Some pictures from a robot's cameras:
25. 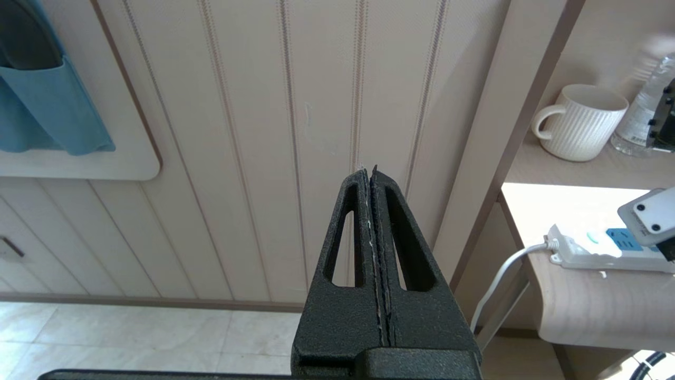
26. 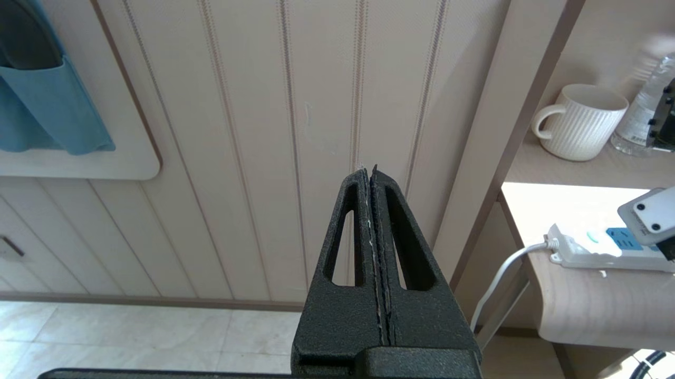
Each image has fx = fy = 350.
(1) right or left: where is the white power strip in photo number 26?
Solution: right
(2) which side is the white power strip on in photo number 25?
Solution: right
